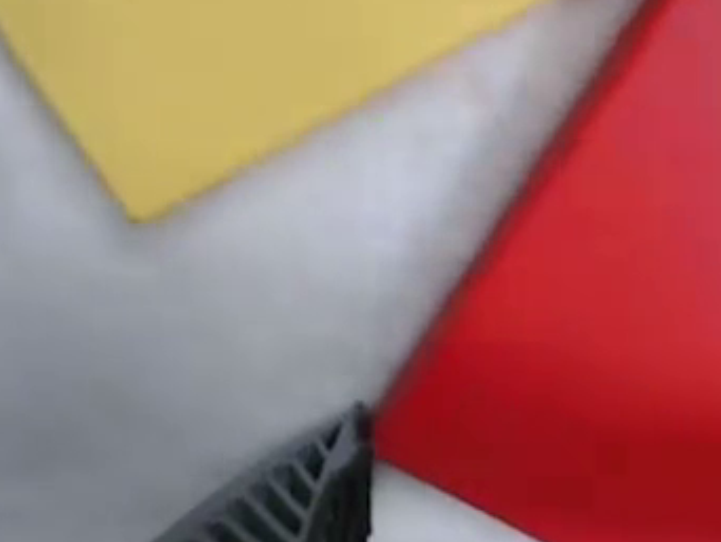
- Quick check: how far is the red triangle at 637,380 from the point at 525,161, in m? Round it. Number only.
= 0.03
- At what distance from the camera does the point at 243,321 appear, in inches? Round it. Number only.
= 4
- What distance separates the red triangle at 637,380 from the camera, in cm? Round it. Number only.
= 11
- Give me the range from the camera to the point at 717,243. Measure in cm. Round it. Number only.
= 10
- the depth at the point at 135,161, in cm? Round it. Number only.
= 10
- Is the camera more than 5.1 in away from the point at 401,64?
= No.
